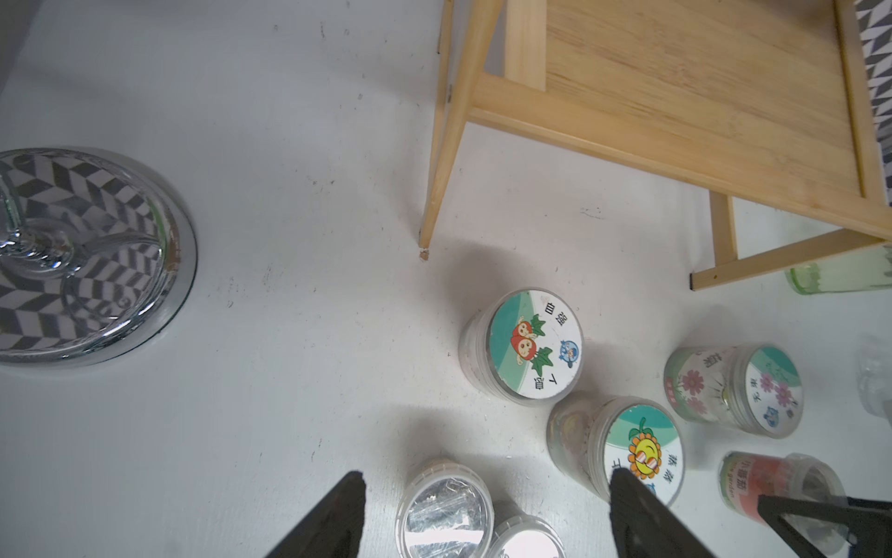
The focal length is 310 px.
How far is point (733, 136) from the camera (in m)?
0.195
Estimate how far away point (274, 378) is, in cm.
25.5
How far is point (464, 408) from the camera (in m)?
0.294
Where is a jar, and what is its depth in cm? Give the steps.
Pixel: (729, 386)
Endpoints: (726, 426), (742, 345)
Span in the image = sqrt((742 - 726)**2 + (426 - 345)**2) = 83 px
Actual span ~ 7.5 cm
Depth = focal length * actual span / span in the image = 310 * 7.5 / 83 = 28.0 cm
